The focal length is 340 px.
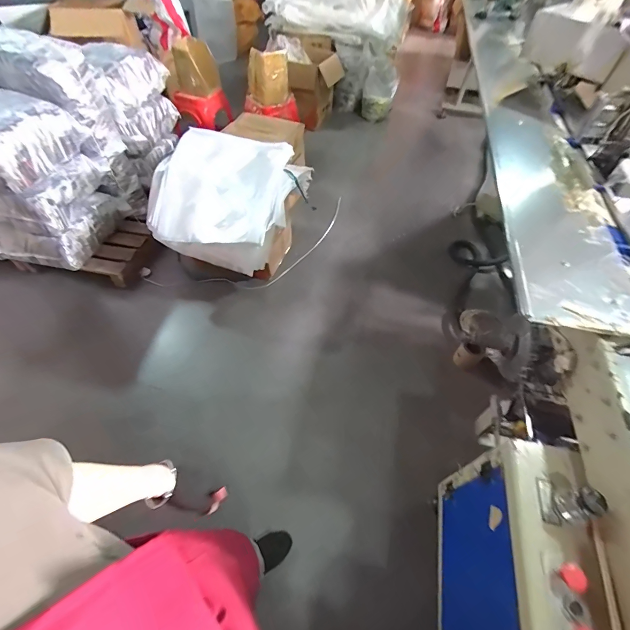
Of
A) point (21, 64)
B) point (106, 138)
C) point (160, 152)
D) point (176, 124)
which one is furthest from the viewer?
point (176, 124)

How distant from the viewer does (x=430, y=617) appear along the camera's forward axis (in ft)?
3.492

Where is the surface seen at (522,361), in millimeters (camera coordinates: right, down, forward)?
(796, 179, 1298)

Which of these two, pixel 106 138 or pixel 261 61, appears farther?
pixel 261 61

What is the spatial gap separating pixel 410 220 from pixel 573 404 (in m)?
1.815

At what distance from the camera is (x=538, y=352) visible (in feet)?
4.125

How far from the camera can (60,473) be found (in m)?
0.351

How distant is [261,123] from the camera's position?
223.2 centimetres

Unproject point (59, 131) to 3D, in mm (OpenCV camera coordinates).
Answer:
(-1117, -801, 1483)

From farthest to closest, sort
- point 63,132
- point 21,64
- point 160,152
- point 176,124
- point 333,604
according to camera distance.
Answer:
point 176,124 → point 160,152 → point 63,132 → point 21,64 → point 333,604

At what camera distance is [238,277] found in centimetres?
190.3

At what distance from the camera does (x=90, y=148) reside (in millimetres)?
1649

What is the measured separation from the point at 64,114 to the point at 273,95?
1.402 meters

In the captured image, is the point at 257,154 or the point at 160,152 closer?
the point at 257,154

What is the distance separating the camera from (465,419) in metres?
1.571

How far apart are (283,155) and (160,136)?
38.42 inches

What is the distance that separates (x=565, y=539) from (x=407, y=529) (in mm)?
661

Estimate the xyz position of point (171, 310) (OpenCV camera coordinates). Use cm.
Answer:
(-83.5, -2.6, 197.1)

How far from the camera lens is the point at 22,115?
1.389 metres

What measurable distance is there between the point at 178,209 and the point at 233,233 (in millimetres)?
310

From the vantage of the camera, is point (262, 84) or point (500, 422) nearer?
point (500, 422)

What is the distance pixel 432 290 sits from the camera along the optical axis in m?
2.076

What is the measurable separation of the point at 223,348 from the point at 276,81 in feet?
5.998
